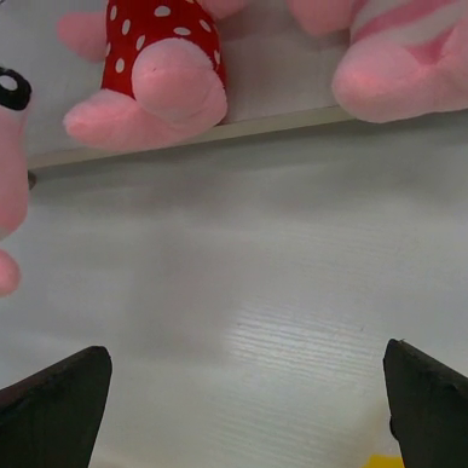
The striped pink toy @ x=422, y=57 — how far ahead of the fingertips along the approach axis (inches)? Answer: Close to 5.3 inches.
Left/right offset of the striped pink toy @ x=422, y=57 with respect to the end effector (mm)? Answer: 77 millimeters right.
